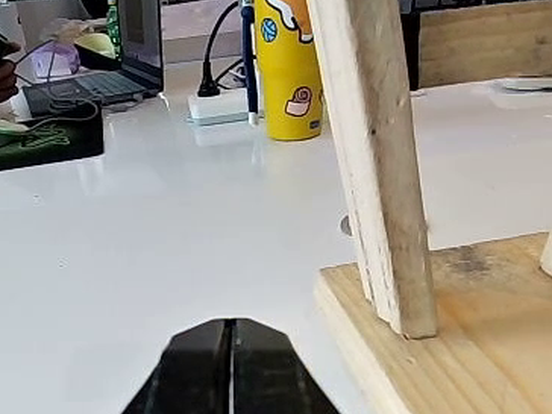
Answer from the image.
**Can you tell how far the spot at pixel (181, 310) is from the camera?
[A] 10.3 inches
[B] 46.8 inches
[C] 22.0 inches**
A

**Checking: how far is the spot at pixel (528, 396) from my camera right now?
[A] 5.8 inches
[B] 1.5 inches
[C] 0.8 inches
[D] 3.0 inches**
A

**how about the spot at pixel (372, 317), is it farther than 6 inches from the camera
[A] Yes
[B] No**
A

**Is the spot at pixel (81, 281) more remote from the camera than the spot at pixel (72, 234)?
[A] No
[B] Yes**
A

**Judging from the image, how far is the spot at pixel (26, 329) from the spot at pixel (138, 199)?
[A] 3.5 inches
[B] 7.9 inches
[C] 5.2 inches
[D] 12.0 inches**
B

**Check whether the distance from the camera to the spot at pixel (138, 199) is below 12 inches.
[A] Yes
[B] No**
B

**please estimate depth for the spot at pixel (26, 329)
[A] 6.1 inches
[B] 9.8 inches**
B

**Tell me the distance between the spot at pixel (72, 234) and the spot at pixel (181, 310).
[A] 6.3 inches
[B] 9.2 inches**
A

